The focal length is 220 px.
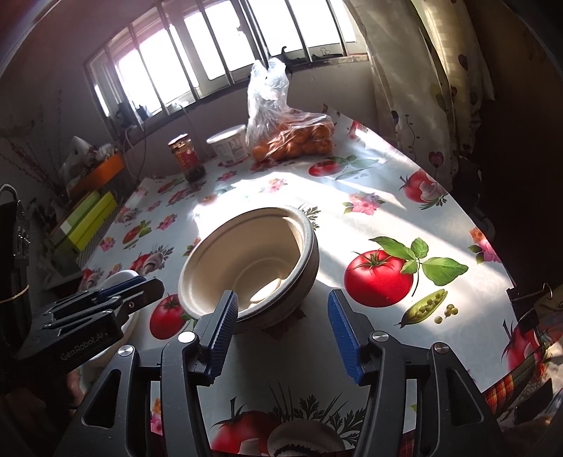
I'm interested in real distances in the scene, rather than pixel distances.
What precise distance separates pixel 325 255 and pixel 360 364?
0.168 m

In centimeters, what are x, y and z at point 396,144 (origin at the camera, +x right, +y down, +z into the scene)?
(38.3, -31.7, 60.0)

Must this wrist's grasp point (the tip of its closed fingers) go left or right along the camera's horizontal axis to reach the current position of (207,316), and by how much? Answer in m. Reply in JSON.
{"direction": "left", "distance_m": 0.036}

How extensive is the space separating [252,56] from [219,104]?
246mm

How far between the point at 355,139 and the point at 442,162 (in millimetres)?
236

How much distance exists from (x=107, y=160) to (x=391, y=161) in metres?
0.942

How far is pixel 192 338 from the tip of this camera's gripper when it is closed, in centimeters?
6.6

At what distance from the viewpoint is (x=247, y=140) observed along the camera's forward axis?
47.3 centimetres

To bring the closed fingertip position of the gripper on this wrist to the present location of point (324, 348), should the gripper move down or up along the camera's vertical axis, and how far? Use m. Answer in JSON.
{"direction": "down", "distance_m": 0.053}

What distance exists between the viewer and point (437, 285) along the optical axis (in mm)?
159

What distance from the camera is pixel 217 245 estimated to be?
0.744 feet

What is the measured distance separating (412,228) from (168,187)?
69.7 cm

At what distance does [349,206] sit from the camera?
27.9 centimetres

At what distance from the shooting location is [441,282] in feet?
0.522

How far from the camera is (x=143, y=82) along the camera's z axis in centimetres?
57.8

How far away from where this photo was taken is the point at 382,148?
34.5cm

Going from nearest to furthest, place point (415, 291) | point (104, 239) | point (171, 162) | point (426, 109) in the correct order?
point (415, 291), point (426, 109), point (104, 239), point (171, 162)

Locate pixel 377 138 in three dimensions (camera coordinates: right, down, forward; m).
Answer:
(0.188, -0.197, 0.359)

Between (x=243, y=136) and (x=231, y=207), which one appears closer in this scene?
(x=231, y=207)

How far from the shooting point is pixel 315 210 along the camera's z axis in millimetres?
297

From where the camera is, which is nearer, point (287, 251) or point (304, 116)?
point (287, 251)

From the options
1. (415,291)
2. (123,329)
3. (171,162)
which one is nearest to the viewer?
(415,291)

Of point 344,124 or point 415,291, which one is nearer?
point 415,291

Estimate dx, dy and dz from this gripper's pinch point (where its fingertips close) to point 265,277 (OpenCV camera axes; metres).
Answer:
(-0.017, 0.002, 0.086)

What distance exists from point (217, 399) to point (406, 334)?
6.64 inches

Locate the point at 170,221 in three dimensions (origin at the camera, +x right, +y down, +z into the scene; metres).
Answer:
(-0.240, -0.039, 0.428)

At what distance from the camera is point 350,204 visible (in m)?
0.283
